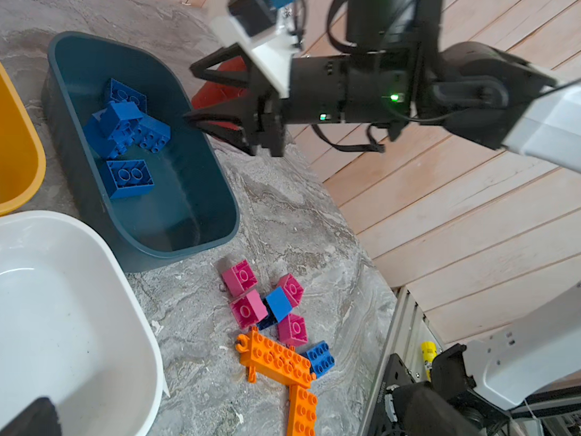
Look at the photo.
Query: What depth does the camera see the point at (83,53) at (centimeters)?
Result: 34.8 cm
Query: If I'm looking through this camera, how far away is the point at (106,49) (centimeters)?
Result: 36.4 cm
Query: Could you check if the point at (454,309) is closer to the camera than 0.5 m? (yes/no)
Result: no
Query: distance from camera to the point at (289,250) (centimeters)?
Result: 57.1 cm
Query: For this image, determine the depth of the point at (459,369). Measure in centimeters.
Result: 50.5 cm
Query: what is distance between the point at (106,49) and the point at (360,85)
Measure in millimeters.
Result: 276 mm
